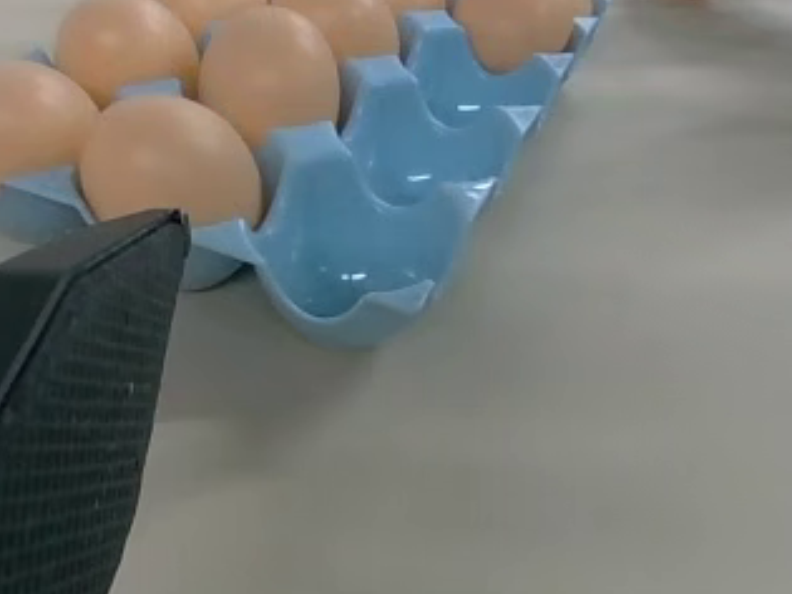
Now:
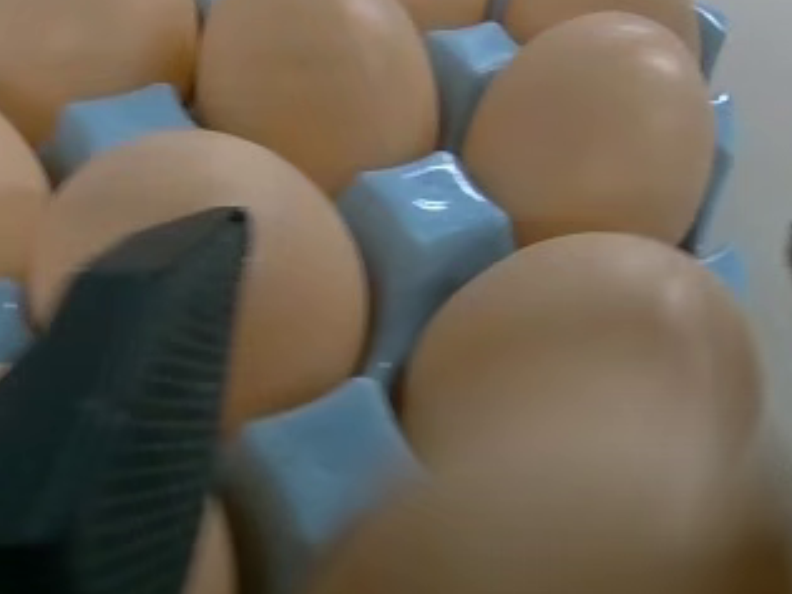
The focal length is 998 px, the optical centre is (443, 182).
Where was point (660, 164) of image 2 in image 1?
[541, 19]
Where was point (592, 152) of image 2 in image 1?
[509, 10]
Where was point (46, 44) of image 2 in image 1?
out of view
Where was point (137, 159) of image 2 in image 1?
out of view
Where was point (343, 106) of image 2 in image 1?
out of view
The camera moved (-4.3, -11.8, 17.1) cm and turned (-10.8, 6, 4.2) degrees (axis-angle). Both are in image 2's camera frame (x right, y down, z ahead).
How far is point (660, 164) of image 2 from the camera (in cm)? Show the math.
Match in image 1: (541, 19)
Lens distortion: small
Without the rotation = (541, 19) rotated by (10.8, -6, -4.2) degrees = (418, -185)
Disparity in y = -185 - 164 = -349 px
Pixels from centre = -185 - 182 = -367 px
Depth = (focal length · move down - pixels from centre · move ahead) / disparity = (998 · (-11.8) - (-367) · 17.1) / (-349) = (-11776.4 - (-6275.7)) / (-349) = -5500.7 / (-349) = 15.8 cm
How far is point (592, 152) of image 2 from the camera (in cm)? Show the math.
Match in image 1: (509, 10)
Lens distortion: small
Without the rotation = (509, 10) rotated by (10.8, -6, -4.2) degrees = (384, -193)
Disparity in y = -193 - 152 = -345 px
Pixels from centre = -193 - 182 = -375 px
Depth = (focal length · move down - pixels from centre · move ahead) / disparity = (998 · (-11.8) - (-375) · 17.1) / (-345) = (-11776.4 - (-6412.5)) / (-345) = -5363.9 / (-345) = 15.5 cm
